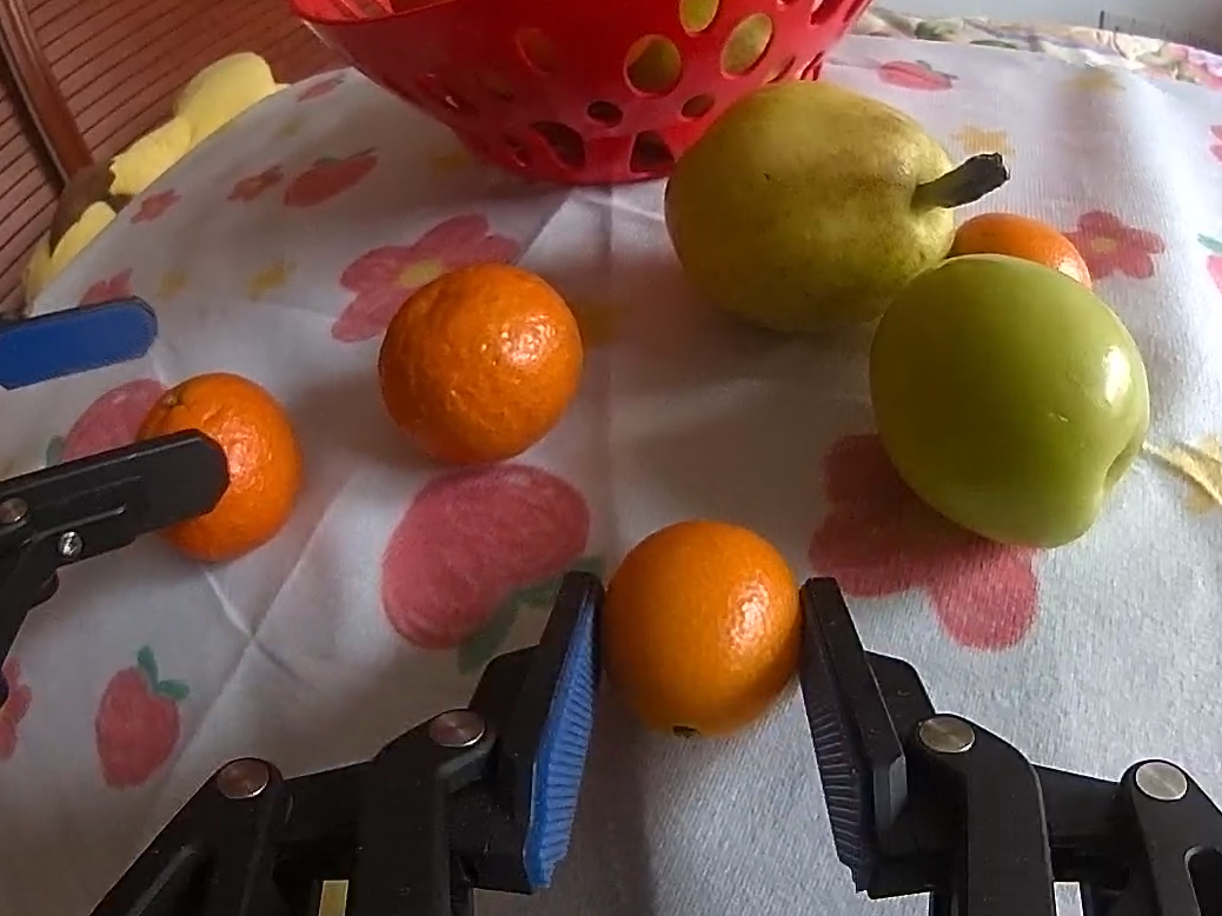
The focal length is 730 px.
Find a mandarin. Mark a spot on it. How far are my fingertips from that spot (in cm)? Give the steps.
Where the fingertips would meet: at (703, 604), depth ≈ 12.9 cm
Mandarin: at (479, 360), depth ≈ 14.1 cm
Forward = object depth - fingertip depth = 14.1 - 12.9 = 1.2 cm
Right of the fingertips ≈ -4.5 cm
Down from the fingertips ≈ -4.5 cm
Total distance = √(forward² + right² + down²) = √(1.2² + (-4.5)² + (-4.5)²) = 6.5 cm
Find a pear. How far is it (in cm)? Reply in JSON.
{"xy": [812, 205], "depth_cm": 14.0}
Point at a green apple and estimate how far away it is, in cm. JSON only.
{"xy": [1007, 393], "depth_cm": 11.0}
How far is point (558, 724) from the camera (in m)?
0.081
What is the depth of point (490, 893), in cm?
10.0
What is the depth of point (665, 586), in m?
0.106
